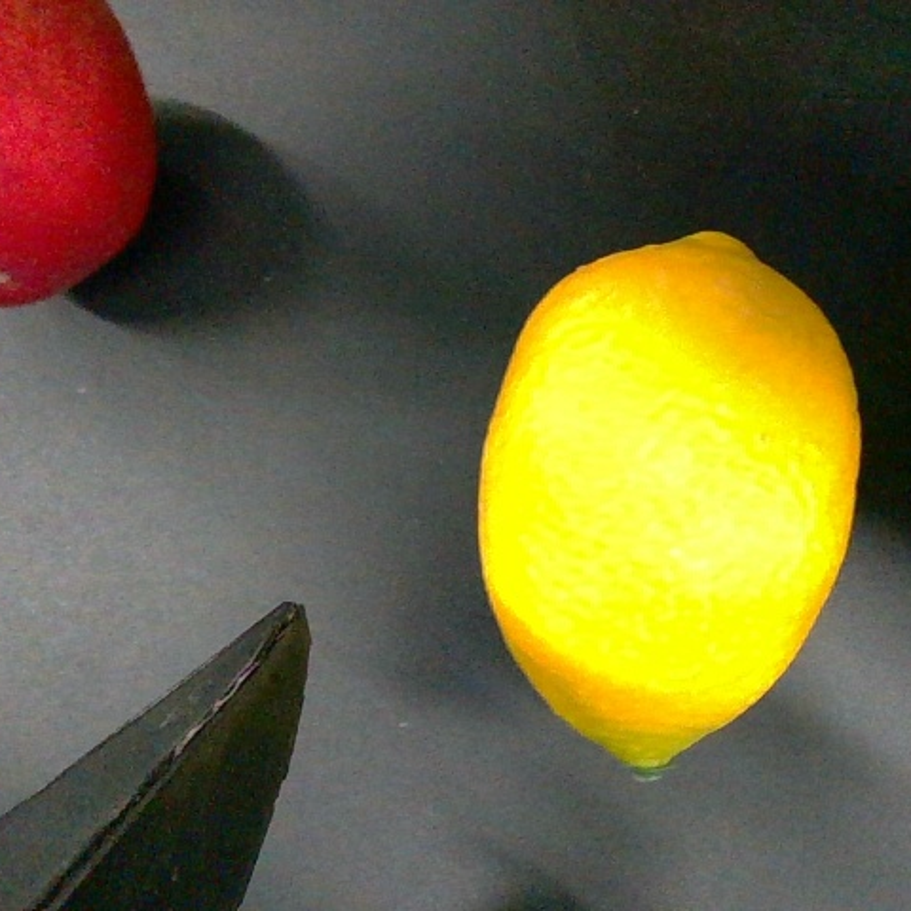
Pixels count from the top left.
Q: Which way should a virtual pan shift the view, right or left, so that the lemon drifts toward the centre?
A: right
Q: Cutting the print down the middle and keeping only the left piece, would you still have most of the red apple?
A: yes
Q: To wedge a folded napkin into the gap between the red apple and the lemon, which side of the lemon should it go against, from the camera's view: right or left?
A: left
